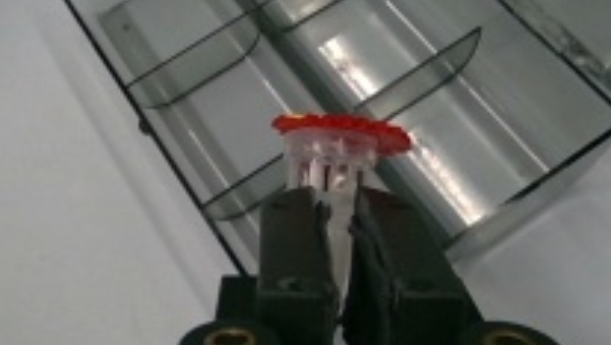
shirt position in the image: Shirt not visible
